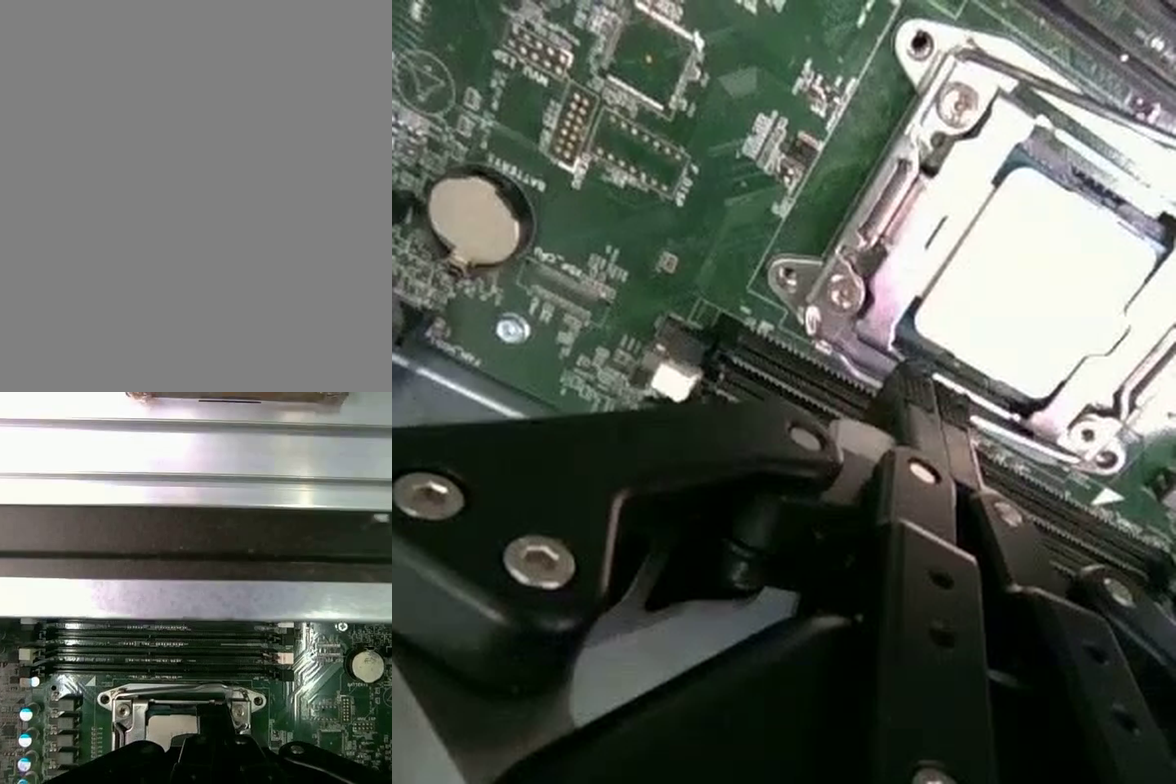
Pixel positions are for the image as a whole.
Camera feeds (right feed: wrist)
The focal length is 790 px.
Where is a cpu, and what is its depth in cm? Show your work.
Location: (1048, 278)
Opposite edges: (985, 372), (1088, 201)
Size in pixels = √((1088 - 985)² + (372 - 201)²) = 200 px
Real size ≈ 4.3 cm
Depth = focal length × real size / size in pixels = 790 × 4.3 / 200 = 17.0 cm
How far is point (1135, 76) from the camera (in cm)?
15.4
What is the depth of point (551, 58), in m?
0.159
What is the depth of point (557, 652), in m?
0.070
